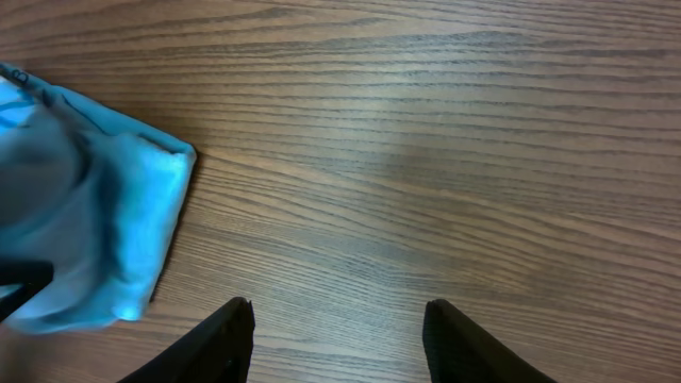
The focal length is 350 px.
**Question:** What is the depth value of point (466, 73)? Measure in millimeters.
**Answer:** I'd estimate 250 millimeters.

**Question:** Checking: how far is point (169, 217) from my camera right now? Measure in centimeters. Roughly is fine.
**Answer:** Looks like 31 centimeters.

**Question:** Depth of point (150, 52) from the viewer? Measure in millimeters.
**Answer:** Approximately 293 millimeters.

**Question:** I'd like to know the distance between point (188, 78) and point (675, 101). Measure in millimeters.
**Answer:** 359 millimeters or so.

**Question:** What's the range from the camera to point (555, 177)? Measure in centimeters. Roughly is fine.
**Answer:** I'd say 25 centimeters.

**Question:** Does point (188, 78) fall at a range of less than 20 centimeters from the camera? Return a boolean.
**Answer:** false

